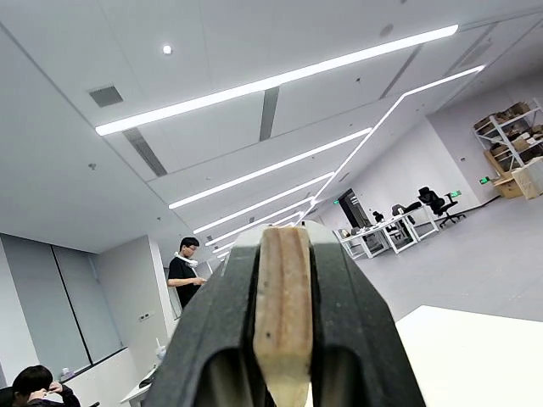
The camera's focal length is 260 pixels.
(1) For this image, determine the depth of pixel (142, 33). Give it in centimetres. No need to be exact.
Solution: 169 centimetres
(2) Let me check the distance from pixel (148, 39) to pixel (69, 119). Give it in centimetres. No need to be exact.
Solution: 92 centimetres
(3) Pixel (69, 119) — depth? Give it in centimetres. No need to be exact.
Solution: 201 centimetres
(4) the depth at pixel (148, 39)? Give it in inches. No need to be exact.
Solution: 68 inches
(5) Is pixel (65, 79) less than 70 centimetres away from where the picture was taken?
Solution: no
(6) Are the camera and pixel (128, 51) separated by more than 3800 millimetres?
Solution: no
